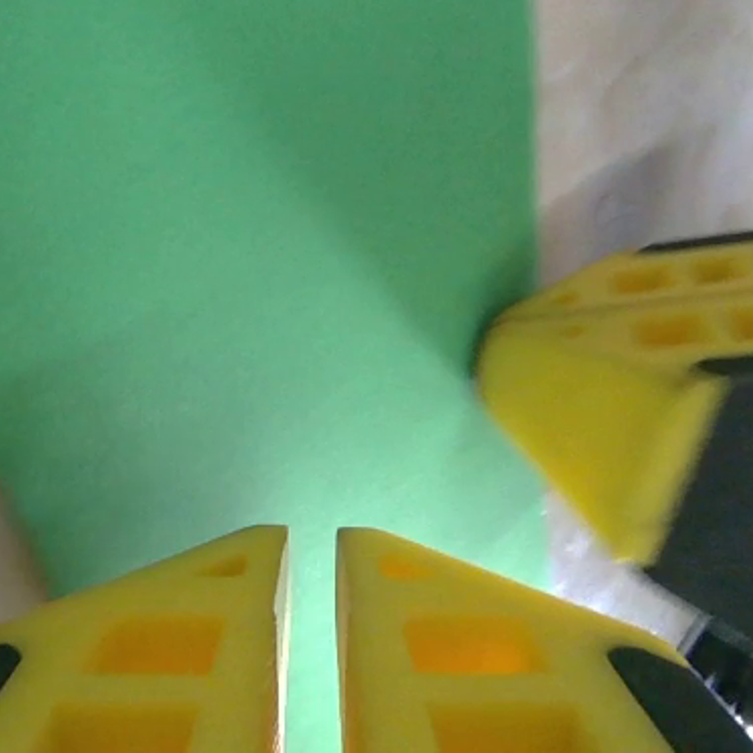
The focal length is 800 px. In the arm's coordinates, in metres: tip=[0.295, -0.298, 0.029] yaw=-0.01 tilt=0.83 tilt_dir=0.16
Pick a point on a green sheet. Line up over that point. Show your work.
Green sheet: at (162, 65)
Going straight down, the gripper lands at: (233, 514)
Error right in the picture ≈ -0.009 m
Error up in the picture ≈ 0.057 m
Picture right, in the arm's axes = (cos(yaw), sin(yaw)) = (cos(-0.01), sin(-0.01)) = (1.000, -0.010)
Picture up, in the arm's axes = (-sin(yaw), cos(yaw)) = (0.010, 1.000)
Move = error right * picture right + error up * picture up = -0.009 * (1.000, -0.010) + 0.057 * (0.010, 1.000) = (-0.008, 0.057) m
New position = tip + move = (0.295, -0.298) + (-0.008, 0.057) = (0.287, -0.241) m
Distance to move = sqrt((-0.008)^2 + 0.057^2) = 0.058 m
Lined up before moving (within 0.02 m)? 0.058 >= 0.02, so no
